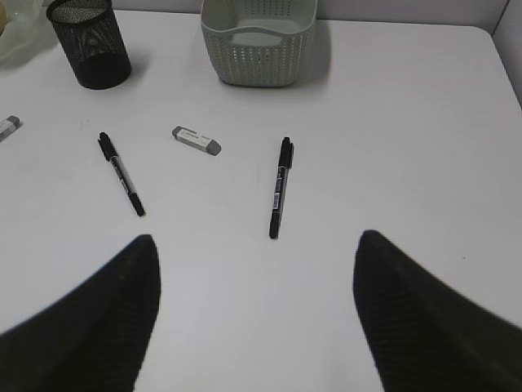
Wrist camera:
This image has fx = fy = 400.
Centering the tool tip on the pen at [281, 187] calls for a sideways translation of 3.0 cm to the right.
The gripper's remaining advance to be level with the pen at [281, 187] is 29.3 cm.
